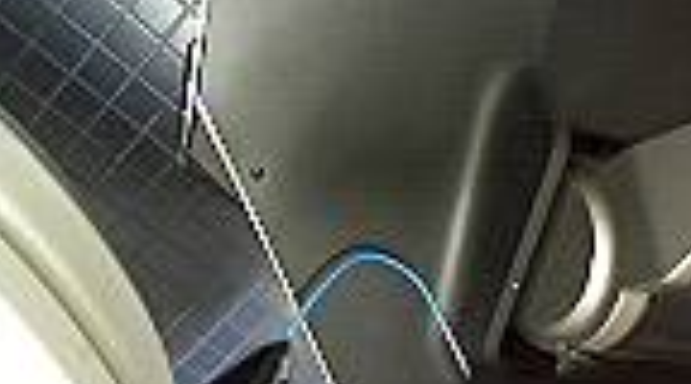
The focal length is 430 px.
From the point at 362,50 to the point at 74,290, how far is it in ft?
0.68

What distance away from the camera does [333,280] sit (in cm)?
30.7

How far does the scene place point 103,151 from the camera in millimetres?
567

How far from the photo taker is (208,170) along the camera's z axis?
285 mm

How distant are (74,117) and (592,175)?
0.58m

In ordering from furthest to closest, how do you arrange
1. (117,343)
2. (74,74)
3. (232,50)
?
1. (74,74)
2. (232,50)
3. (117,343)

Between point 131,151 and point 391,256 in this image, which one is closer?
point 391,256

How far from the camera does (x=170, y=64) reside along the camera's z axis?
0.55 metres

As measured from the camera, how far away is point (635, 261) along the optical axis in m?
0.22

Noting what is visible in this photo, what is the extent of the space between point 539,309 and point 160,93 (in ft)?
1.65

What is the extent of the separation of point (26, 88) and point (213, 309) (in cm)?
39.0

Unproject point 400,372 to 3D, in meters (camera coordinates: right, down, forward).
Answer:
(0.043, 0.141, 0.336)

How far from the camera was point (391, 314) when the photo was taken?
12.66 inches

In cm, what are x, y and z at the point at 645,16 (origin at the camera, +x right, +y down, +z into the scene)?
(23.2, -13.6, 33.5)

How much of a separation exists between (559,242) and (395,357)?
14.8 cm

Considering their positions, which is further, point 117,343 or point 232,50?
point 232,50

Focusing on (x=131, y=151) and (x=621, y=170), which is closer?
(x=621, y=170)

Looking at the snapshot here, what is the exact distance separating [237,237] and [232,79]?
1.309 feet

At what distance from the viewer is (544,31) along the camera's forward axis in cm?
29.7

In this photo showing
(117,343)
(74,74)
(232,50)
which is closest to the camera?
(117,343)

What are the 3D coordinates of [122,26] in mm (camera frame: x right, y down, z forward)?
(-275, -204, 525)

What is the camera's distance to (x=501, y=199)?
0.29 m

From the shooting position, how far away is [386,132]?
29.0 centimetres
